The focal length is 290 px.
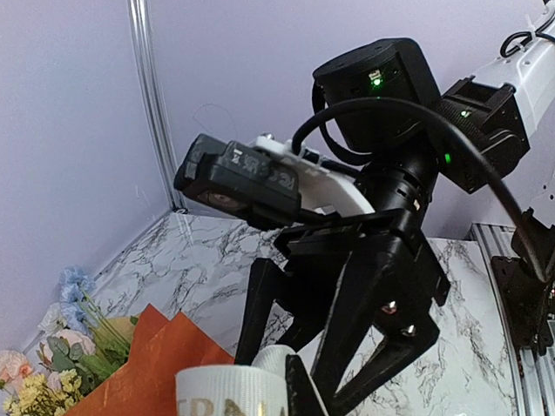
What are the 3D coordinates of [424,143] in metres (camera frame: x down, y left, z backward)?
(-0.046, -0.103, -0.186)

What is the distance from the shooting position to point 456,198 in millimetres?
530

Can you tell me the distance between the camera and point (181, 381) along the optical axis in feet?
0.221

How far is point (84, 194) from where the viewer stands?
0.500m

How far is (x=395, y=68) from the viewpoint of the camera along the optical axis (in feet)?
0.500

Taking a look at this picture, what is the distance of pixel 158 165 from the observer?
27.64 inches

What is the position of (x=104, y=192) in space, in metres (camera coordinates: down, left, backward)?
(-0.034, 0.366, -0.552)

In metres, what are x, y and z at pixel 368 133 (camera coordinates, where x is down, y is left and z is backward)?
(-0.046, -0.057, -0.173)

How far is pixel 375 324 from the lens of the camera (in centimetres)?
11.8

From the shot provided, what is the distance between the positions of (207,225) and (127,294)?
0.238 m

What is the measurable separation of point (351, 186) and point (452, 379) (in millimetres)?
302

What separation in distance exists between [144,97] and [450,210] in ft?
2.428

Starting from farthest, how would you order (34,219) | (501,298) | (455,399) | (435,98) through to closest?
(34,219), (501,298), (455,399), (435,98)

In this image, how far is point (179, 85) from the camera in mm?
614

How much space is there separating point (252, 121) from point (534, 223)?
54.0 cm

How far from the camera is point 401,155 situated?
180 millimetres

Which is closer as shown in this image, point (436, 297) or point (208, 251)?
point (436, 297)

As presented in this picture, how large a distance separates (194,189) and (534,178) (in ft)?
2.118

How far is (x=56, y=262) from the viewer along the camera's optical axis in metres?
0.438

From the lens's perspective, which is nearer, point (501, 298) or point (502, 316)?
point (502, 316)

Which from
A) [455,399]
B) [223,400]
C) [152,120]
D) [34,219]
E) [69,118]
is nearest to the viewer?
[223,400]

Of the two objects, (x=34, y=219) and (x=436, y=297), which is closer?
(x=436, y=297)

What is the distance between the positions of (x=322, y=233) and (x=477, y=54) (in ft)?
1.590
